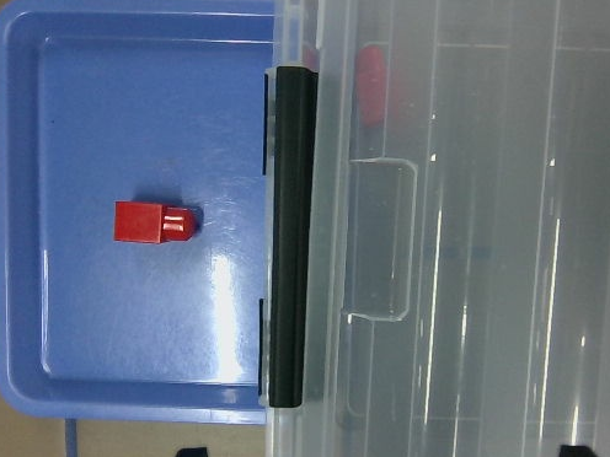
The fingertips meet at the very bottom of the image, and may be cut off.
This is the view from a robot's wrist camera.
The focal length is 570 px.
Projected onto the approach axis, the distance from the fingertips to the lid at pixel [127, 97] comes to 318 millimeters.
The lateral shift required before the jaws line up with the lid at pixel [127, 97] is 187 millimeters to the left.
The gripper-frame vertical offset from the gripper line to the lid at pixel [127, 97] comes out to 147 millimeters up.
